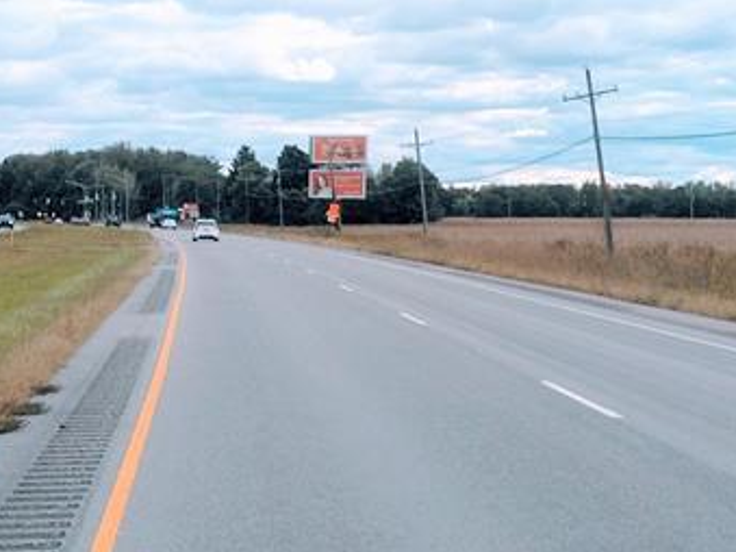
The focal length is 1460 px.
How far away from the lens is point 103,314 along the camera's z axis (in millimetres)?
28418

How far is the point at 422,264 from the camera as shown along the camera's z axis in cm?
6295

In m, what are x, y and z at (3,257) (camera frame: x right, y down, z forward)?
(-14.92, -0.79, 60.29)

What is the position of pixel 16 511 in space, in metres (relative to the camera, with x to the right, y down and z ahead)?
(-2.23, 1.49, 9.44)

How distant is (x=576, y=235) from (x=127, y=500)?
67164mm

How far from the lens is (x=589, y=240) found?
65508mm

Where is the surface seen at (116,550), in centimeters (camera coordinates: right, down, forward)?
(-138, 150, 815)

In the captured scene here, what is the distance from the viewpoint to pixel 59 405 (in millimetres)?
15001

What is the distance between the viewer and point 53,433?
13002mm

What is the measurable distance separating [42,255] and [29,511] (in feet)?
182

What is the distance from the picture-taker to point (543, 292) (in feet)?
133

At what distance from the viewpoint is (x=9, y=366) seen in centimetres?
1731

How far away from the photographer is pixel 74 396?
1573 centimetres

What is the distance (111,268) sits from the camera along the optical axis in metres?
49.7
